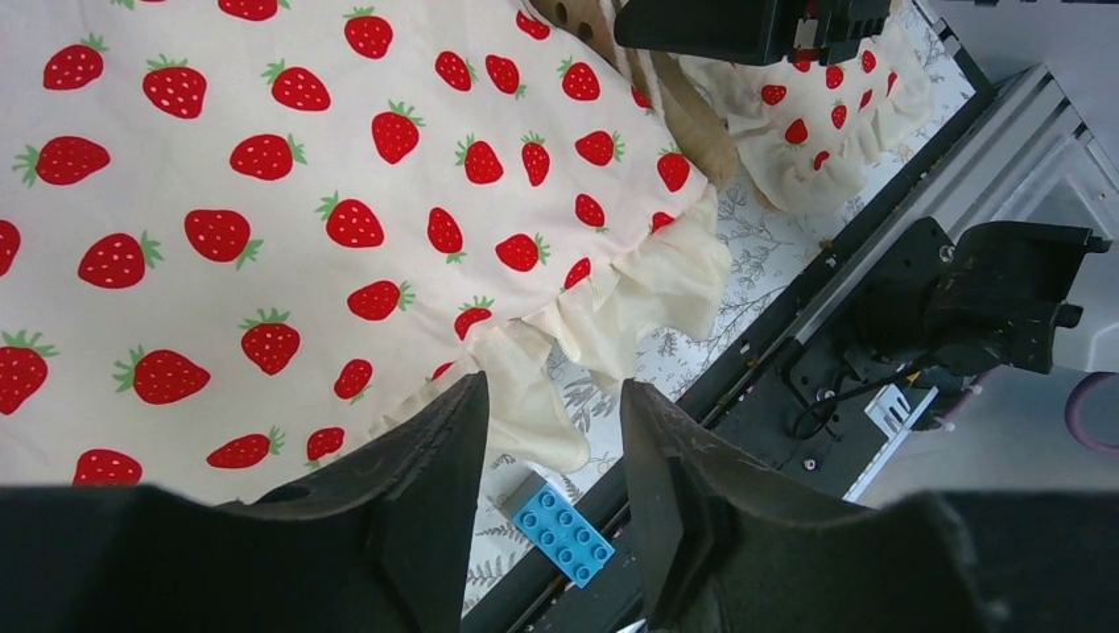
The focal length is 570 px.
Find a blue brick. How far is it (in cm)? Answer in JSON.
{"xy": [549, 521], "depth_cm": 34.7}
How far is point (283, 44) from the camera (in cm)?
18.2
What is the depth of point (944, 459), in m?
0.470
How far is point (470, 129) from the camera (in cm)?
21.1
